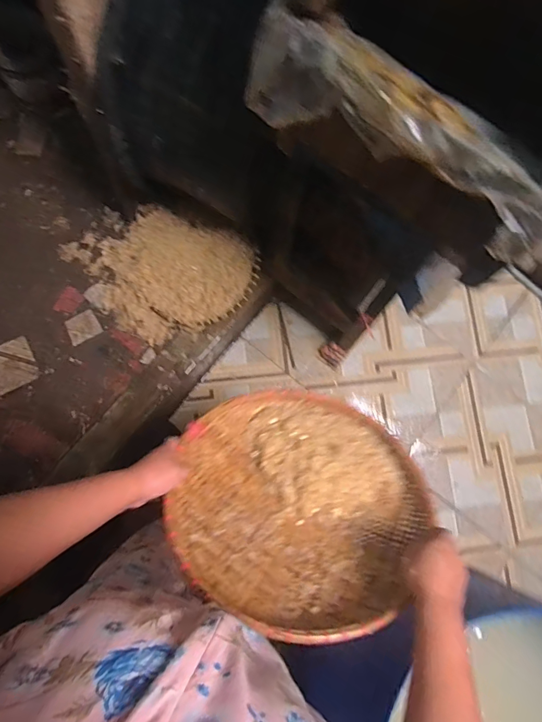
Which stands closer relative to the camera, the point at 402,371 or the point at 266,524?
the point at 266,524

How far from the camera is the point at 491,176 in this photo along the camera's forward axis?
42.1 centimetres

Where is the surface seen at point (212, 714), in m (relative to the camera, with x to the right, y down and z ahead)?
(-0.036, 0.216, 0.252)

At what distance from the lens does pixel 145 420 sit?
1.090m

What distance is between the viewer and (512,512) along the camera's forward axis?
1.220 meters

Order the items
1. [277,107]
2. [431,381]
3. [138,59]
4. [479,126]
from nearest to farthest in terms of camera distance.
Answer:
1. [479,126]
2. [277,107]
3. [138,59]
4. [431,381]

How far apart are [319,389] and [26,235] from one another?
1001 millimetres

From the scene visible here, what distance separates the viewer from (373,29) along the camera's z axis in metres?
0.422

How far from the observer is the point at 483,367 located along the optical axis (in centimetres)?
134.8

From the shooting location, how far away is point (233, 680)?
0.274 m

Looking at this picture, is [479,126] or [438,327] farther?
[438,327]

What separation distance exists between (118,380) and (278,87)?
33.63 inches

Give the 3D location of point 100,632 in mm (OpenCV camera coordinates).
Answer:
(-111, 177, 269)

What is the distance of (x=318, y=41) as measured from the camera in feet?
1.466

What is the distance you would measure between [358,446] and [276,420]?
0.135m

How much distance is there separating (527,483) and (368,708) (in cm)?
92.3

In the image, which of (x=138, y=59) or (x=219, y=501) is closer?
(x=219, y=501)

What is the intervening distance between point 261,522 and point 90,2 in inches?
33.48

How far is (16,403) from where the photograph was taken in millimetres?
1105

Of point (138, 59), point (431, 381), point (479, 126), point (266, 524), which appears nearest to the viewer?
point (479, 126)

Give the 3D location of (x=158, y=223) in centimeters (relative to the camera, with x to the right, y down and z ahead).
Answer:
(-31.5, -38.3, 115.1)

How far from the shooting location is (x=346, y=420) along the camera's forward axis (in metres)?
0.682

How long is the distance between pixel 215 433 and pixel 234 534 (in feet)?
0.520
